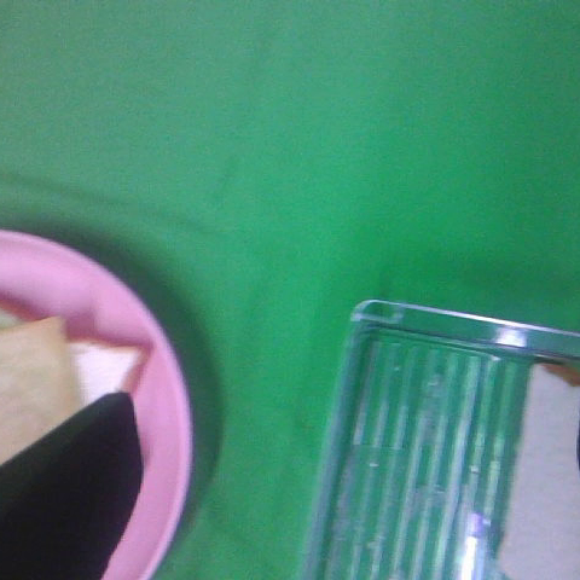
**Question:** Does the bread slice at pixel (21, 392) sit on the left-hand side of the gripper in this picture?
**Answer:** Yes

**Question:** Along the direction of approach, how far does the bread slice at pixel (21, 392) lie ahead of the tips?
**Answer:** 15.3 centimetres

